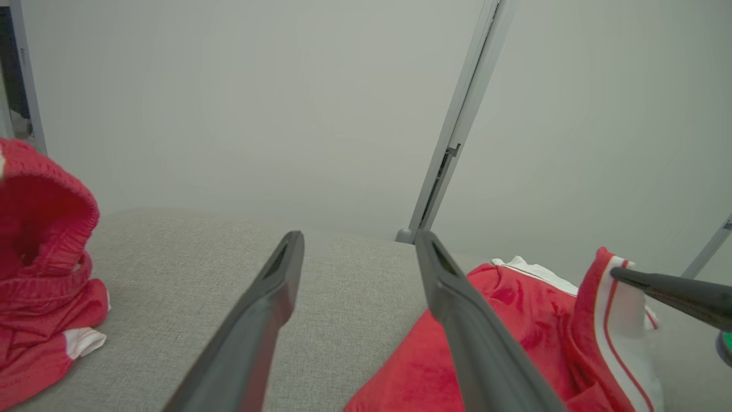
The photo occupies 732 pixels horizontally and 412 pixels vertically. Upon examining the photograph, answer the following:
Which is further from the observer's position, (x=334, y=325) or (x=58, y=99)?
(x=58, y=99)

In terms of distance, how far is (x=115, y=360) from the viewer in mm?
196

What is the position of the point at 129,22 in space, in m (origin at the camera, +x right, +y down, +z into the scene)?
(-0.504, -0.420, 0.560)

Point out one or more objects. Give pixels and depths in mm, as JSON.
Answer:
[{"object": "garment", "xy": [514, 309], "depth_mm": 309}]

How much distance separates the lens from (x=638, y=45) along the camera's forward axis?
0.629 m

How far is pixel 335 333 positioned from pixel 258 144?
1.894 feet

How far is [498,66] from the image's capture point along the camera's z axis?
0.643 metres

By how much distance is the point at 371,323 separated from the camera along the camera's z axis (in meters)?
0.280

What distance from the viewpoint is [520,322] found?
290 millimetres

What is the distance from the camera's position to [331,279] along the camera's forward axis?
0.331m

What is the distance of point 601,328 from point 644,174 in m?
0.829

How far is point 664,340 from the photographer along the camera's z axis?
0.378m

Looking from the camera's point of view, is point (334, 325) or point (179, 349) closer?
point (179, 349)

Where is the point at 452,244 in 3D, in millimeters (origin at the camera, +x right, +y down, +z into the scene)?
(258, 75, 853)

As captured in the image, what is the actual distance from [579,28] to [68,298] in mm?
954

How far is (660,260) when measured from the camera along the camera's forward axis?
0.919 metres

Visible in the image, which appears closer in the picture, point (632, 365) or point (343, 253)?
point (632, 365)

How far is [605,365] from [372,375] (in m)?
0.203
